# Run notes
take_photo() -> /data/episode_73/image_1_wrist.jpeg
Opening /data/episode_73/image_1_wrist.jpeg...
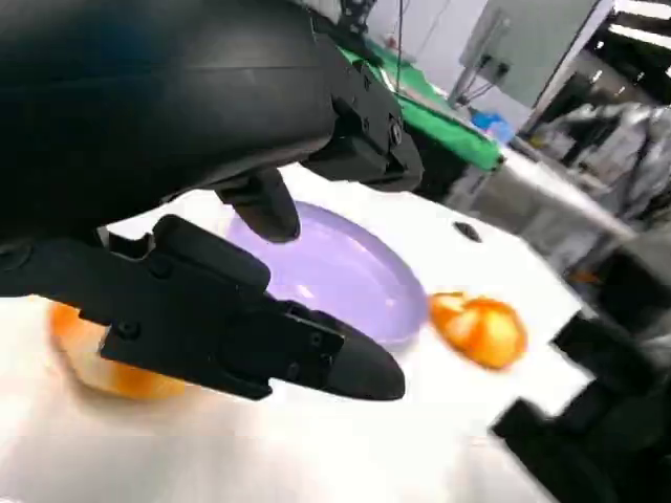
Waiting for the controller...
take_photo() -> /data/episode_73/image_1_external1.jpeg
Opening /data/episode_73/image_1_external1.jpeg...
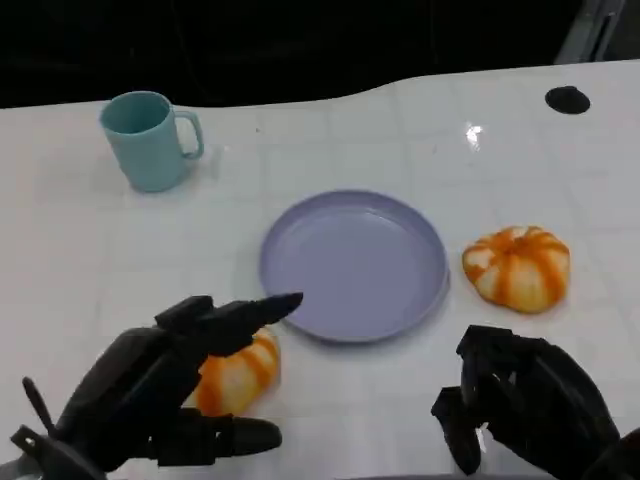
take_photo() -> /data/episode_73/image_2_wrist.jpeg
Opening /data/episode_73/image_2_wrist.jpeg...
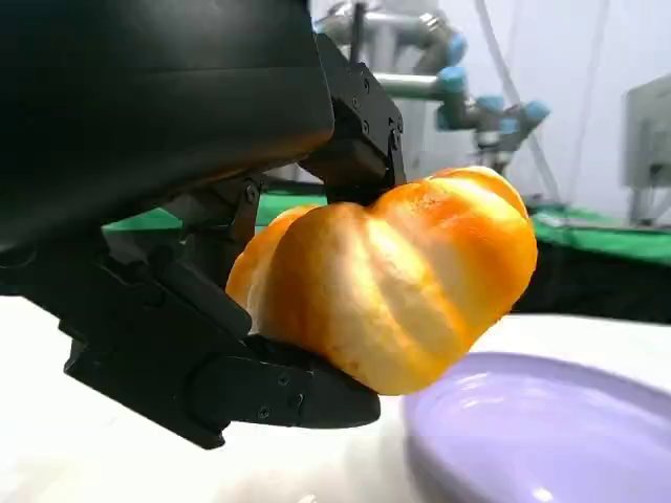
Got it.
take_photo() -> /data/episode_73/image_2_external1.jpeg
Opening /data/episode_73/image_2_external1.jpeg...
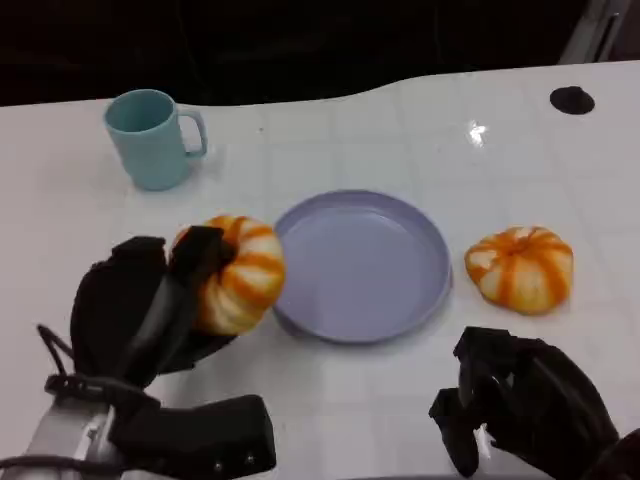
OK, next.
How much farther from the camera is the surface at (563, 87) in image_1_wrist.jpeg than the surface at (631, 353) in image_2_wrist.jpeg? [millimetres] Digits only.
2268

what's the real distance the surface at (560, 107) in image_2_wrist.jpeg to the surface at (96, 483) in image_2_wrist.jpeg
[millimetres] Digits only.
1845

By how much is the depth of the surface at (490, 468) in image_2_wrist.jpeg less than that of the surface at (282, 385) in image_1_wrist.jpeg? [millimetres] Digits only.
58

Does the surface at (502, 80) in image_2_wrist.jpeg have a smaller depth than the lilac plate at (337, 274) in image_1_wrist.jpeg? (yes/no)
No.

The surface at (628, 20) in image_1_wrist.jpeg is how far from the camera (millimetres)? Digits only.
4141

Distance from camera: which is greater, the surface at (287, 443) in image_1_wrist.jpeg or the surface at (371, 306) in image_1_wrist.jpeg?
surface at (371, 306) in image_1_wrist.jpeg

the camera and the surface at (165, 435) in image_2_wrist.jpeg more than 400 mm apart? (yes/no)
No.

